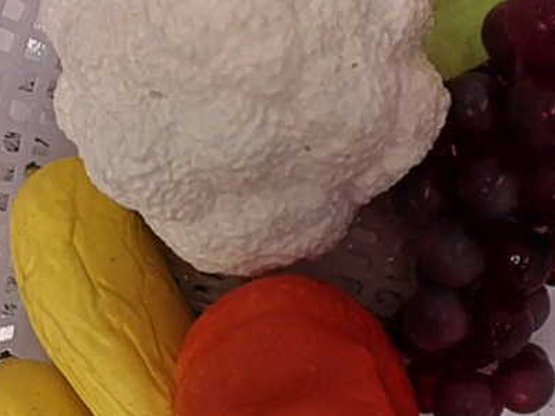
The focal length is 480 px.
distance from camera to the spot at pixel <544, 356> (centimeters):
13.2
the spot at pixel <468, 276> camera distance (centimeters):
12.3
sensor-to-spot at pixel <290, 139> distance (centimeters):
10.2
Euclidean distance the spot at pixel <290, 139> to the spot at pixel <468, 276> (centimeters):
6.3
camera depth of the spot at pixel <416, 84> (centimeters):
11.5
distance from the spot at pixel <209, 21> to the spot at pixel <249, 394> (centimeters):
7.9
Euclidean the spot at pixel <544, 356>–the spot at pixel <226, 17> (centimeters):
13.3
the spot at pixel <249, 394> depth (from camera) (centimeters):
10.1
